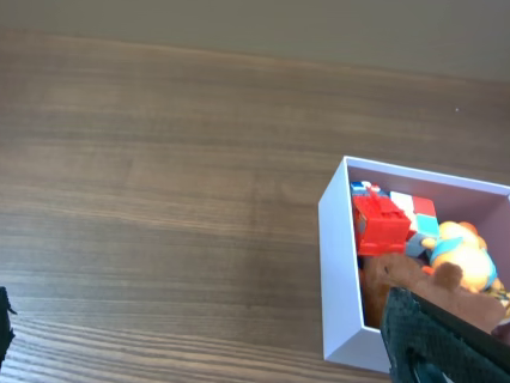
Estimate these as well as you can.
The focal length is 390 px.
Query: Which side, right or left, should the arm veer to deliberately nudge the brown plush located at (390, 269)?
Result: Right
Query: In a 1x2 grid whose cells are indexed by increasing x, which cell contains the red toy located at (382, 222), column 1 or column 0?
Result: Column 1
